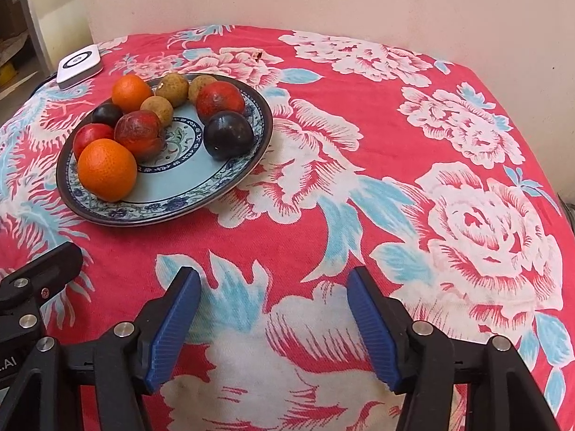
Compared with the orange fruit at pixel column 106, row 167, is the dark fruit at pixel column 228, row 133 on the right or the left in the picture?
Right.

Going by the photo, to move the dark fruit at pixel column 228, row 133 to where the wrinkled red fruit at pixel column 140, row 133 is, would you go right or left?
Left.

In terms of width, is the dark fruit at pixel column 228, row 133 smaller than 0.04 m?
Yep.

